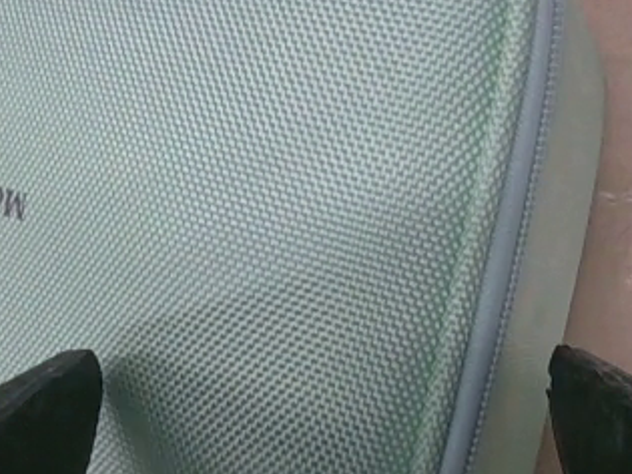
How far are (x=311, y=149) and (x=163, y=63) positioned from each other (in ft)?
0.132

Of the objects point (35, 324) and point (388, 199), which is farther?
point (35, 324)

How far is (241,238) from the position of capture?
0.481ft

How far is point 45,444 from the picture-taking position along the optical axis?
0.121 m

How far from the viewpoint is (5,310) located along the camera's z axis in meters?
0.171

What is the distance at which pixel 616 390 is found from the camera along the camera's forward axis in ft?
0.380

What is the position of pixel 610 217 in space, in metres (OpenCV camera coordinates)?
(0.079, -0.005, 0.211)

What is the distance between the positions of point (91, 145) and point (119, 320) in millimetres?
38

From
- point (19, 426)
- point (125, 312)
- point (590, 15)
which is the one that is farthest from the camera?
point (590, 15)

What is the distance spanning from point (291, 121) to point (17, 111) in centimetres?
7.1

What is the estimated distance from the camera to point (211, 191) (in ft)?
0.496

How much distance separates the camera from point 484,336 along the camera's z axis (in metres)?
0.130

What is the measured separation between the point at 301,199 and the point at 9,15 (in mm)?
91

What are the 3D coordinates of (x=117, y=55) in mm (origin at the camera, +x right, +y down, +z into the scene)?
(-41, -38, 166)

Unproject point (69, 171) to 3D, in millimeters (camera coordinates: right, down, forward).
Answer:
(-52, -14, 168)

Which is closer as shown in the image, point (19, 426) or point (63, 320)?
point (19, 426)

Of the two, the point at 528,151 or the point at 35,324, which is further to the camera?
the point at 35,324

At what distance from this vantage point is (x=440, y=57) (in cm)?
13.3

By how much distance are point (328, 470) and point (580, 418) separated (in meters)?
0.043

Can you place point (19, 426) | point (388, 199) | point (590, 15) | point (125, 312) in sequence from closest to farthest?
point (19, 426) < point (388, 199) < point (125, 312) < point (590, 15)

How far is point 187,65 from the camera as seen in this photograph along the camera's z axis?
15.8 centimetres

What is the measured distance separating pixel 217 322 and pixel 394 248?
37 millimetres

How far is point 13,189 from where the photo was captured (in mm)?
175
